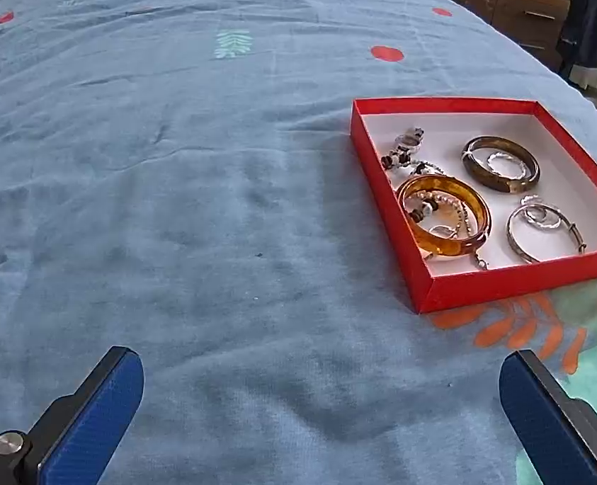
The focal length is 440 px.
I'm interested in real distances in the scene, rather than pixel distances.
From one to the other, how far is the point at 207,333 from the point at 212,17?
0.53m

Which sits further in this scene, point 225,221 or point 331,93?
point 331,93

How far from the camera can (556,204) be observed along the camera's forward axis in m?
0.33

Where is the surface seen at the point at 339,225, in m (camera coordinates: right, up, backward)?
(0.029, 0.012, -0.302)

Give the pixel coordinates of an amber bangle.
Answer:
(443, 216)

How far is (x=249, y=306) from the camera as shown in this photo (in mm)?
255

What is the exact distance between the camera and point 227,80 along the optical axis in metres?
0.44

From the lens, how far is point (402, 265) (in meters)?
0.28

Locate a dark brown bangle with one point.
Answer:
(501, 164)

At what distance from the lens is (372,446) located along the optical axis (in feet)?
0.68

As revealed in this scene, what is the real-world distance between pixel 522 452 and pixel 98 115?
0.44 metres

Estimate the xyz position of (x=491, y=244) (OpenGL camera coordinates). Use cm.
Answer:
(14.4, -0.2, -30.3)

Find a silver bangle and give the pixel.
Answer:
(542, 234)

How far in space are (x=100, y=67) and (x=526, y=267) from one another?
0.49 m

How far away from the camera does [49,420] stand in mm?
68

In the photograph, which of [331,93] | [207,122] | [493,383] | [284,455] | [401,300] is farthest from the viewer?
[331,93]

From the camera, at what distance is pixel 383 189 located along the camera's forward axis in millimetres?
303

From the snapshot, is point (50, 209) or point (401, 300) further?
point (50, 209)

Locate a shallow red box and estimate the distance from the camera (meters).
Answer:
(525, 287), 0.261 meters

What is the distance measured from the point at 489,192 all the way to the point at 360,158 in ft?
0.38

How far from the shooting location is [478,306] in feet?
0.86
